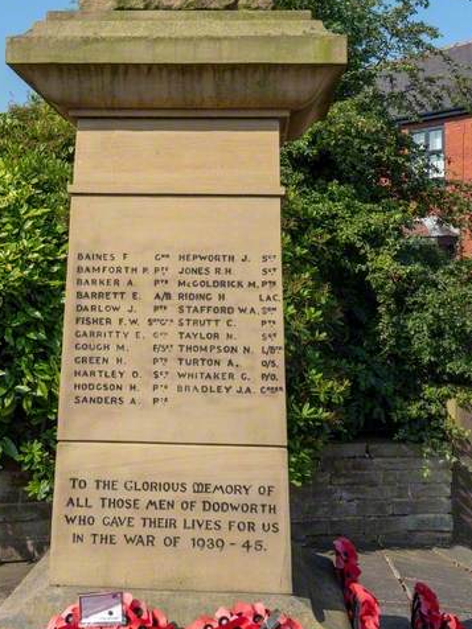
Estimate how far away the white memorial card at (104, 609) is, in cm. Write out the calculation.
Edges: (78, 609), (124, 609)
Physical size ~ 15.2 cm
Size in the image = 124 - 78 = 46 px
Focal length ~ 1030 px
Distance = focal length * physical size / size in the image = 1030 * 15.2 / 46 = 340.3 cm
